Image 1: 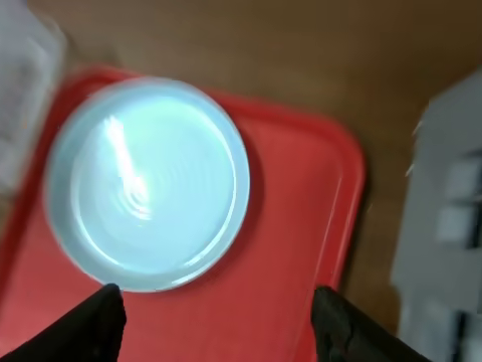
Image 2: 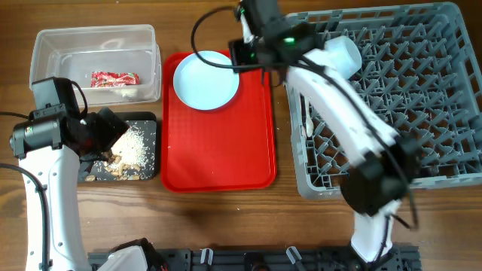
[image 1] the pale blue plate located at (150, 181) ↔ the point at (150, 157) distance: 2 cm
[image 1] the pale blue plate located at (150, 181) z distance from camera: 30 cm
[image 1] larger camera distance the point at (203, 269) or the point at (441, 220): the point at (203, 269)
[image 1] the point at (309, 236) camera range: 29 cm
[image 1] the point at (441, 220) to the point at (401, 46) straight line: 17 cm
